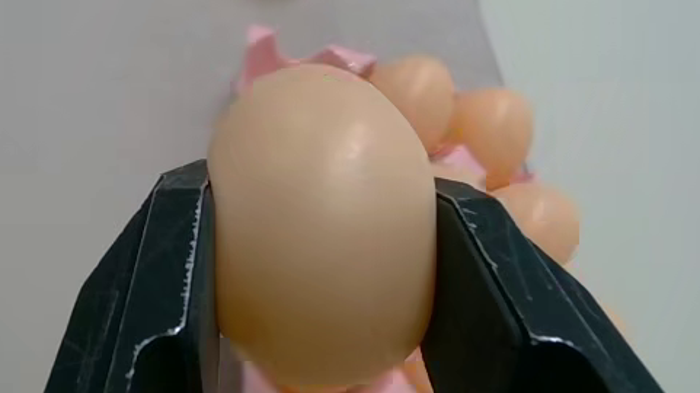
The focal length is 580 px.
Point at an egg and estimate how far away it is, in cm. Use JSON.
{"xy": [320, 224], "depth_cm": 7.8}
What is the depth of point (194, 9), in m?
0.259
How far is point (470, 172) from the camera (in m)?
0.235
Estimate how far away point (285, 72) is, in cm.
9.7
